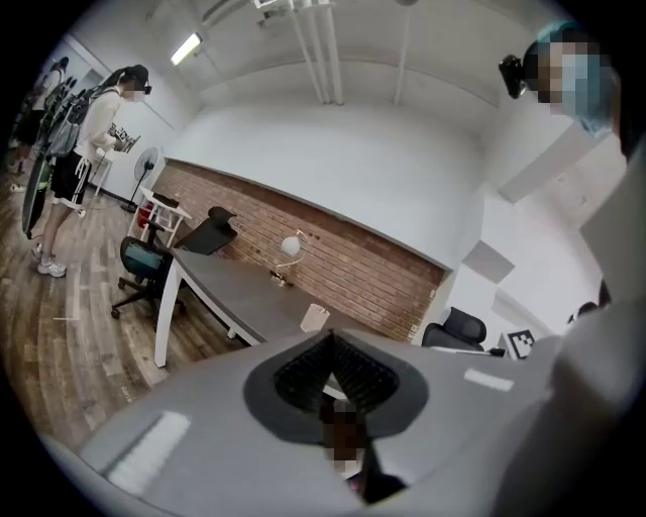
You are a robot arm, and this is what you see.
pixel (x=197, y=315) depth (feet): 3.8
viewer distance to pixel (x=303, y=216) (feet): 4.3
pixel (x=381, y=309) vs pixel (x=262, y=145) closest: pixel (x=381, y=309)
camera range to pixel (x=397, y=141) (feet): 3.7
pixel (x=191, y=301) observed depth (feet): 4.2
